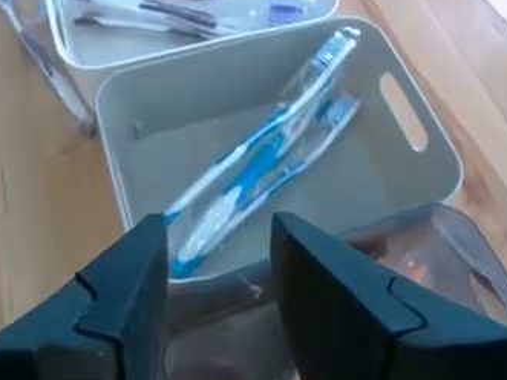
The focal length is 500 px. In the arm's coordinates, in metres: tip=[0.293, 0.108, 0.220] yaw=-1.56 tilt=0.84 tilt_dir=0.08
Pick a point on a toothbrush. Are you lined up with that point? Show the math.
Toothbrush: pixel (271, 170)
Spot straight below the gripper: (229, 351)
Offset right in the picture ≈ 0.032 m
Offset up in the picture ≈ 0.109 m
Picture right, in the arm's axes = (cos(yaw), sin(yaw)) = (cos(-1.56), sin(-1.56)) = (0.011, -1.000)
Picture up, in the arm's axes = (-sin(yaw), cos(yaw)) = (1.000, 0.011)
Move = offset right · picture right + offset up · picture up = 0.032 · (0.011, -1.000) + 0.109 · (1.000, 0.011) = (0.109, -0.031) m
Goal = tip + move = (0.293, 0.108) + (0.109, -0.031) = (0.402, 0.077) m
Length of the move = √(0.109² + (-0.031)²) = 0.113 m
Lined up (within 0.02 m)? 0.113 ≥ 0.02, so no
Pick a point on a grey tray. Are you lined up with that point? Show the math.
Grey tray: pixel (187, 103)
Spot straight below the gripper: (229, 351)
Offset right in the picture ≈ -0.024 m
Offset up in the picture ≈ 0.164 m
Picture right, in the arm's axes = (cos(yaw), sin(yaw)) = (cos(-1.56), sin(-1.56)) = (0.011, -1.000)
Picture up, in the arm's axes = (-sin(yaw), cos(yaw)) = (1.000, 0.011)
Move = offset right · picture right + offset up · picture up = -0.024 · (0.011, -1.000) + 0.164 · (1.000, 0.011) = (0.164, 0.026) m
Goal = tip + move = (0.293, 0.108) + (0.164, 0.026) = (0.457, 0.134) m
Length of the move = √(0.164² + 0.026²) = 0.166 m
Lined up (within 0.02 m)? 0.166 ≥ 0.02, so no
